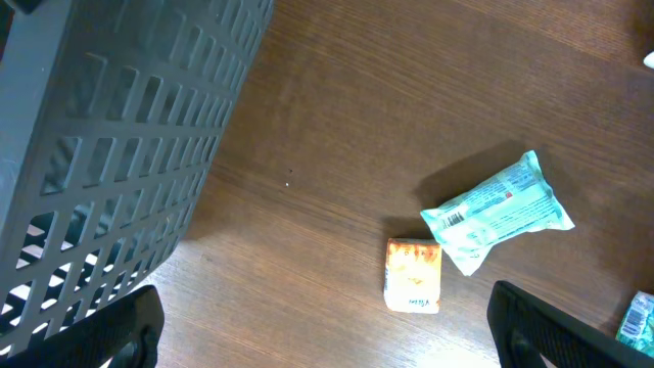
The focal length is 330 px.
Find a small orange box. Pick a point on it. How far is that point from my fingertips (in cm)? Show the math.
Where the fingertips would meet: pixel (324, 302), depth: about 9.5 cm
Small orange box: pixel (413, 275), depth: about 34.5 cm
Ahead = object depth - fingertip depth = 34.5 - 9.5 = 25.0 cm
Right of the fingertips: about 9.0 cm
Down from the fingertips: about 6.0 cm
Straight-line distance = sqrt(ahead^2 + right^2 + down^2) = sqrt(25.0^2 + 9.0^2 + 6.0^2) = 27.2 cm
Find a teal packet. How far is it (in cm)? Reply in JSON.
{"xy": [499, 213], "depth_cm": 31.7}
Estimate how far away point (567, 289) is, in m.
0.36
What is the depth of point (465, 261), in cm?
32.9
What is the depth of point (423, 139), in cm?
35.5
